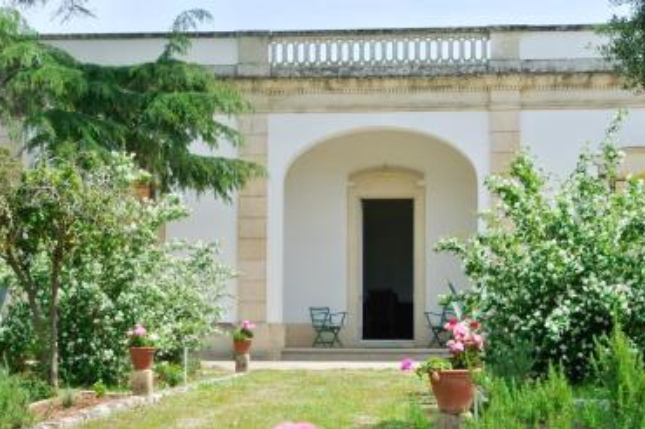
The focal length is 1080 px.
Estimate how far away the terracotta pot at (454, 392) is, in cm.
734.6
